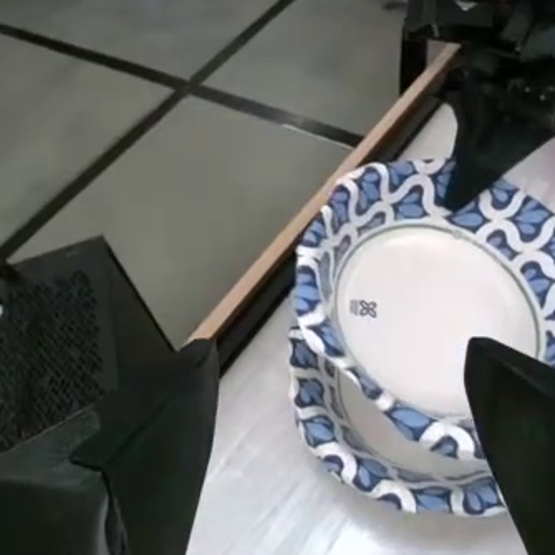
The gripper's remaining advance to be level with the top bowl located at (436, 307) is 24 cm.
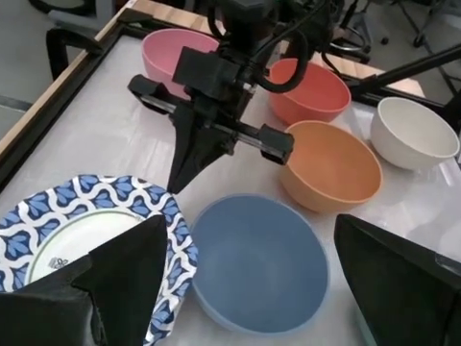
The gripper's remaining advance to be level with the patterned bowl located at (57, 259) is 17 cm.
